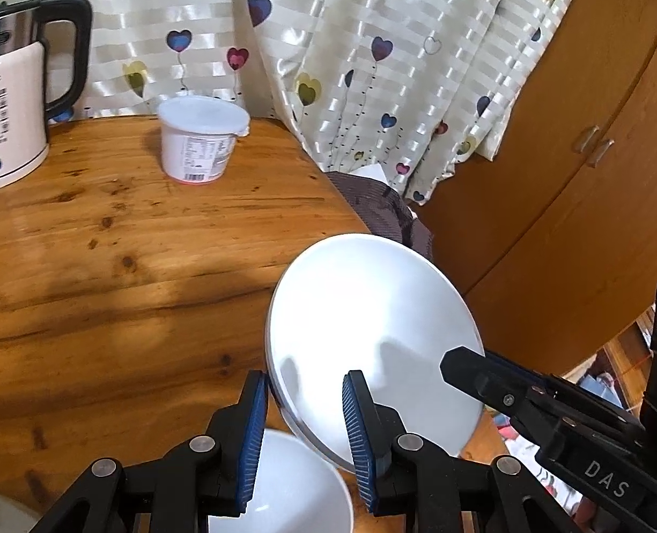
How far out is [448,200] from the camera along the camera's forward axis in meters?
1.013

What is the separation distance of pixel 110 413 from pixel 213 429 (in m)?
0.178

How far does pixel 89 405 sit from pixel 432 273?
0.254 m

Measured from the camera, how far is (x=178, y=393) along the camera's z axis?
8.79 inches

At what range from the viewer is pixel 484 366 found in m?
0.134

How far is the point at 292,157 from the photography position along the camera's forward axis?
54.0 centimetres

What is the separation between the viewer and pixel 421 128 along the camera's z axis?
0.852 metres

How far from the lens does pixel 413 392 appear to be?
159 mm

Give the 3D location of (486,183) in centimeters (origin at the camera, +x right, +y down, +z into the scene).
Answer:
(48.3, -26.0, 90.5)

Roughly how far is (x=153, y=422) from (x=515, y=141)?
103.2 cm

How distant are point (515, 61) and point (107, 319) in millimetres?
1017

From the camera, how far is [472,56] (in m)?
0.669

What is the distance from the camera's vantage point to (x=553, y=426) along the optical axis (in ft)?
0.295

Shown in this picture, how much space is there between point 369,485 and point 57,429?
0.236 metres

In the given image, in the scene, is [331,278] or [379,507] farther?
[331,278]

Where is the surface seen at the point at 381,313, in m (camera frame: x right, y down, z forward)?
(0.029, 0.025, 0.178)

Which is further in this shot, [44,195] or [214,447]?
[44,195]

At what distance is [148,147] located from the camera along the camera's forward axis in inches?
16.40

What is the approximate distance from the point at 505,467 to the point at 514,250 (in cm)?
96.0

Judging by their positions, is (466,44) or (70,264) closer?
(70,264)

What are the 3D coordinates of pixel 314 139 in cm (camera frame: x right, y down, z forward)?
(-3.0, -30.3, 74.1)

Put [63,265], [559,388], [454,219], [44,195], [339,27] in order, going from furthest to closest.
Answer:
[454,219] > [339,27] > [44,195] > [63,265] > [559,388]

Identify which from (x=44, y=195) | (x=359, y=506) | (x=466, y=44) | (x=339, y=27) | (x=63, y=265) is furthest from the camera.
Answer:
(x=466, y=44)
